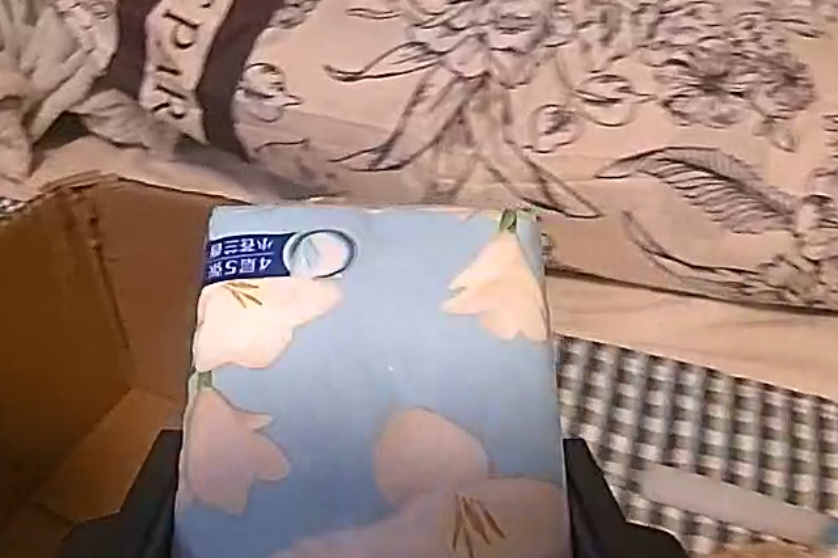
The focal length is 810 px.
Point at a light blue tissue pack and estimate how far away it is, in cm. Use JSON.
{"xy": [370, 544], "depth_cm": 9.3}
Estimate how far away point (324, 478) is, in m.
0.098
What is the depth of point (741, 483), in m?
0.405
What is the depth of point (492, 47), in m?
0.543
